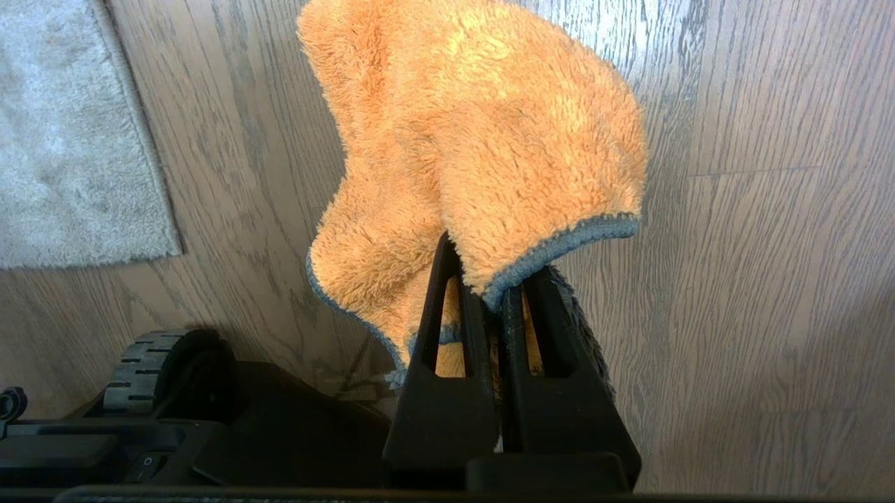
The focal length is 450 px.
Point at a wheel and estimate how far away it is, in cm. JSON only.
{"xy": [172, 376], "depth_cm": 45.0}
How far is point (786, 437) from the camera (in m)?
0.573
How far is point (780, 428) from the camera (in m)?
0.567
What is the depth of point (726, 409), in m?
0.558
